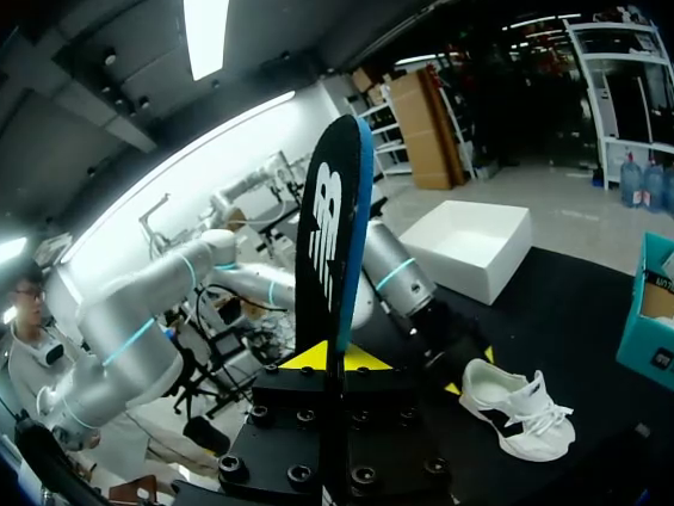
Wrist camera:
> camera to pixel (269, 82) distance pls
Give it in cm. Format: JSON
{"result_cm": 400.4}
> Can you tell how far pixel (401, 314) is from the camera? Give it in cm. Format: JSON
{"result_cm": 44.8}
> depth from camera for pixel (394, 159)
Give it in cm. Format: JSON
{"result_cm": 497.7}
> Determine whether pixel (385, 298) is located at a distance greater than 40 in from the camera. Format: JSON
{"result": false}
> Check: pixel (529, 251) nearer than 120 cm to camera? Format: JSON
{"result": true}
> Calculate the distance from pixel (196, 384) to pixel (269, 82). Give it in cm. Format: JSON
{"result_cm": 503.3}
